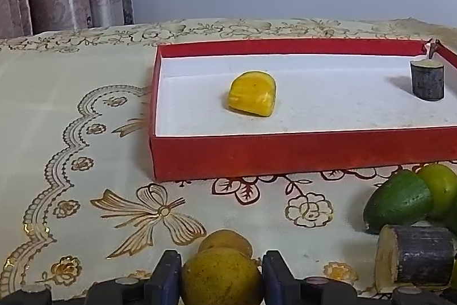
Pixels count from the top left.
Getting the red tray @ column 346, row 105 to the small yellow-brown round fruit @ column 219, row 282 means moving it which way on screen, right or left?

Left

Is the yellow chunk @ column 251, row 92 less than 17 millimetres wide?

Nope

Direction check: does moving the yellow chunk @ column 251, row 92 to the red tray @ column 346, row 105 mean going left or right in the image?

Right

Would carrying the small yellow-brown round fruit @ column 219, row 282 to the red tray @ column 346, row 105 move it farther from the camera or closer to the camera?

Farther

From the camera's point of view, does the yellow chunk @ column 251, row 92 need to move closer or farther to get to the small yellow-brown round fruit @ column 219, row 282?

Closer

